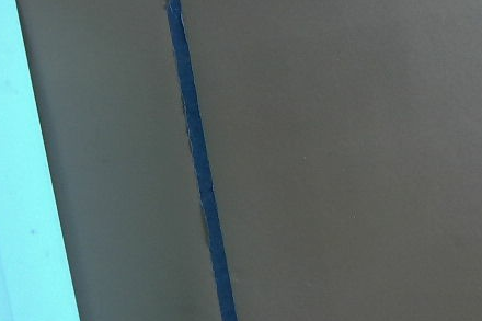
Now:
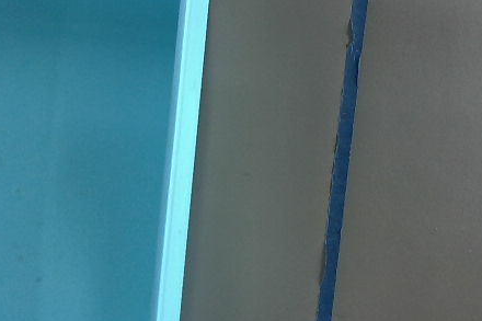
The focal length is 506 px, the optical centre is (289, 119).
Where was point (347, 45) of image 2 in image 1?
[165, 6]
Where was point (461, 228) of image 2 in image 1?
[328, 150]
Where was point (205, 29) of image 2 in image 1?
[18, 30]
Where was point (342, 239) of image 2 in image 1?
[216, 195]
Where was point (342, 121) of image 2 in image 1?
[182, 81]
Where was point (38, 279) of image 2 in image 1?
out of view
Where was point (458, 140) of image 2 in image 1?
[300, 67]
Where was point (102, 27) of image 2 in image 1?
out of view
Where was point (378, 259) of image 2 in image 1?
[257, 204]
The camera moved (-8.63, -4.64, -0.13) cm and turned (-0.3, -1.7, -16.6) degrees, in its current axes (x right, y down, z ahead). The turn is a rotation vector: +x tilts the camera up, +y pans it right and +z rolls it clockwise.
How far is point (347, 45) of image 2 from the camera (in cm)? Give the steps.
Same point in image 1: (165, 6)
Lens distortion: small
Without the rotation = (165, 6) rotated by (0.3, 1.7, 16.6) degrees = (218, -25)
Shift in x = 218 - 347 = -129 px
Pixels from centre = 218 - 289 = -71 px
Depth = (focal length * move right - pixels from centre * move ahead) / shift = (506 * (-8.63) - (-71) * (-0.13)) / (-129) = (-4366.78 - 9.23) / (-129) = -4376.01 / (-129) = 33.9 cm
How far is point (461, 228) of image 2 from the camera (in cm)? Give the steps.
Same point in image 1: (328, 150)
Lens distortion: small
Without the rotation = (328, 150) rotated by (0.3, 1.7, 16.6) degrees = (333, 159)
Shift in x = 333 - 461 = -128 px
Pixels from centre = 333 - 289 = 44 px
Depth = (focal length * move right - pixels from centre * move ahead) / shift = (506 * (-8.63) - 44 * (-0.13)) / (-128) = (-4366.78 - (-5.72)) / (-128) = -4361.06 / (-128) = 34.1 cm
